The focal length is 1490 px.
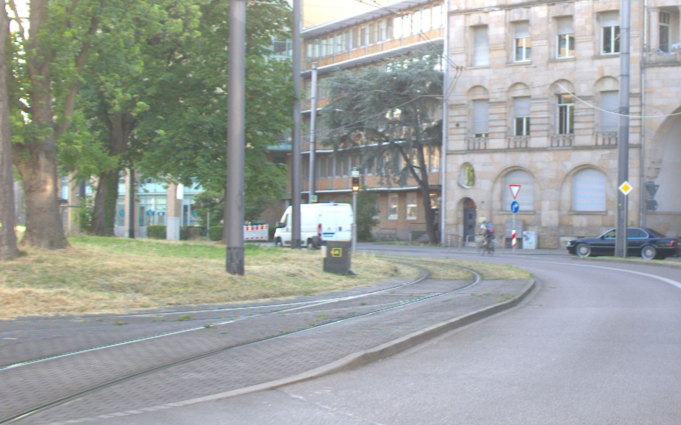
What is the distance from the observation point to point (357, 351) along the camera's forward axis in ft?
57.3

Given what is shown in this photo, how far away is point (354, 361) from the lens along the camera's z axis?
16.0 meters

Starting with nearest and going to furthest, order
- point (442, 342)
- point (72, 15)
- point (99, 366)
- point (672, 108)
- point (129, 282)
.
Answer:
point (99, 366), point (442, 342), point (129, 282), point (72, 15), point (672, 108)

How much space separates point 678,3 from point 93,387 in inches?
2637

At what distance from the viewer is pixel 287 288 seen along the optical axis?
2982cm

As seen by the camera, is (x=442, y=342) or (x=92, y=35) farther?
(x=92, y=35)

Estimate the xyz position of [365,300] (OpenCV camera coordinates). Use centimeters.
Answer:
(50, 173, 2959)

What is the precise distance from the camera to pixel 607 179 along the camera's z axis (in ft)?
261

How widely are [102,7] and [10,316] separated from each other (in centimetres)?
1425

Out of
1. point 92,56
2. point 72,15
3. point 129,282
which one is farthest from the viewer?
point 92,56

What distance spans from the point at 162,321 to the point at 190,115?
115ft

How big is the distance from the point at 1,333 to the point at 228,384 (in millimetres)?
6942

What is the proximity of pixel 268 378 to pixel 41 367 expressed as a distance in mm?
2720

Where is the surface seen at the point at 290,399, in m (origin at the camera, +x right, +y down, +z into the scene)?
(-0.44, 1.64, 13.17)

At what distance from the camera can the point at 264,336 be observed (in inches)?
798

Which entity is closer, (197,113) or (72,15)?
(72,15)

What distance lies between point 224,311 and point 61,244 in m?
11.4

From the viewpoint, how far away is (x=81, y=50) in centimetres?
3506

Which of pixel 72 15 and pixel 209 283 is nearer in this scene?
pixel 209 283

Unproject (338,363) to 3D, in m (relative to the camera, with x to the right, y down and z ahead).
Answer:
(-0.03, 1.59, 15.82)

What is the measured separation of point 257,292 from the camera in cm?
2858

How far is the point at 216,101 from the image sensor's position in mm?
58038

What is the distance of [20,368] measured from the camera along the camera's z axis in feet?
50.7
